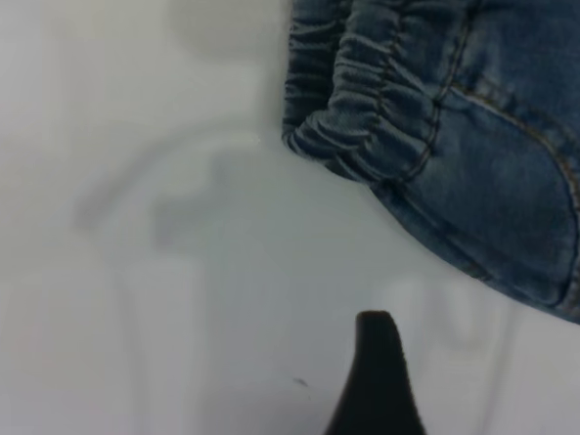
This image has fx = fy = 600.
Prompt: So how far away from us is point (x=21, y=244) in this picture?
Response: It's 231 mm away.

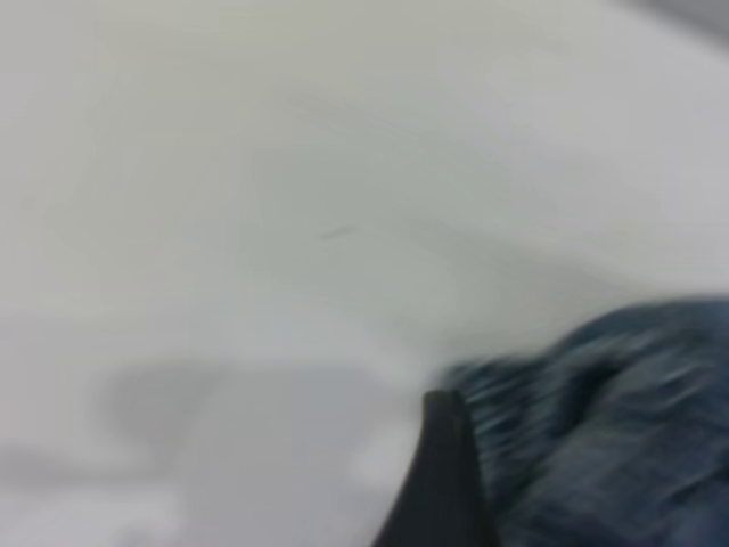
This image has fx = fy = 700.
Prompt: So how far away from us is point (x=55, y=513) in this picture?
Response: It's 193 mm away.

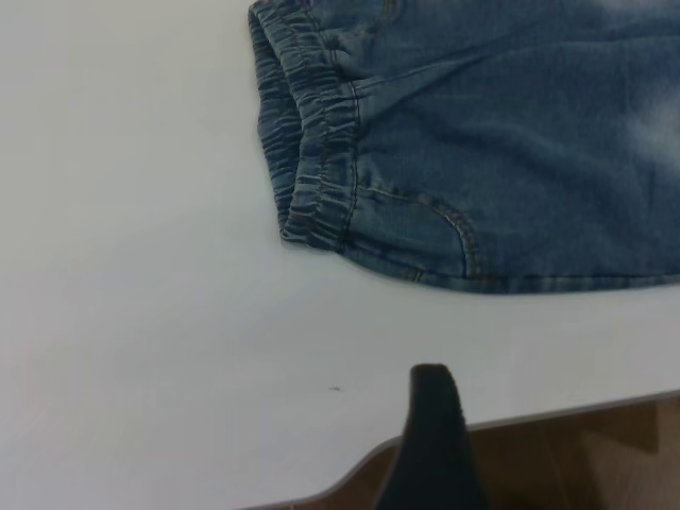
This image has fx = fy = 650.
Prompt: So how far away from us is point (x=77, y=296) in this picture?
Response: It's 461 mm away.

